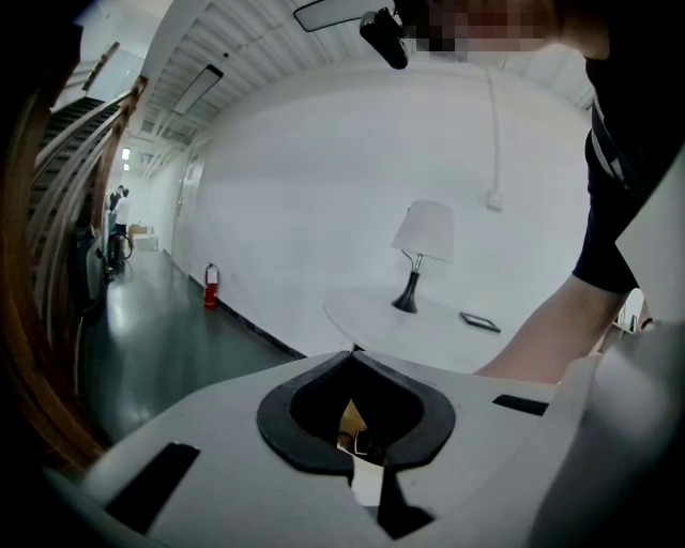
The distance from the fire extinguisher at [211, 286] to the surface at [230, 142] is 160.0 centimeters.
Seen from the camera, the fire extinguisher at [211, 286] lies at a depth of 133.0 centimeters.
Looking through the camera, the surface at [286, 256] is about 106.4 centimeters away.
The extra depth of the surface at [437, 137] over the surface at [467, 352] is 35.3 centimeters.
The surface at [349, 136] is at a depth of 84.3 centimeters.
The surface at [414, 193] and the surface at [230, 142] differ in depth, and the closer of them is the surface at [414, 193].
